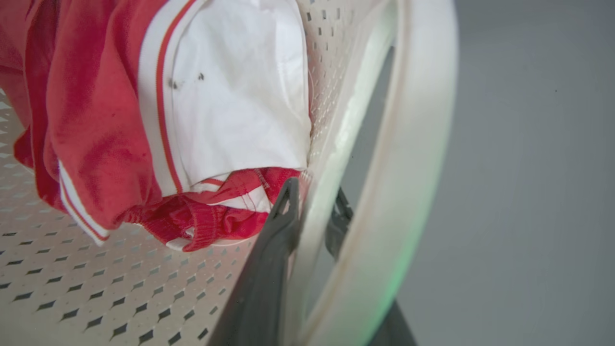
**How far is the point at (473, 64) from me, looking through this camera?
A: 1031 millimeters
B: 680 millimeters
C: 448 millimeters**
C

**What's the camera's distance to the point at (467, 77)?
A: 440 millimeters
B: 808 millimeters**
A

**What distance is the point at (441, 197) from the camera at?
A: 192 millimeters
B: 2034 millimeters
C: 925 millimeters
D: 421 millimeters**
D

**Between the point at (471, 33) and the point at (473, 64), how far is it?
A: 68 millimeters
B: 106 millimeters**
A

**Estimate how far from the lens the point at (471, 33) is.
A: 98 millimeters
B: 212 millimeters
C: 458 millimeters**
C

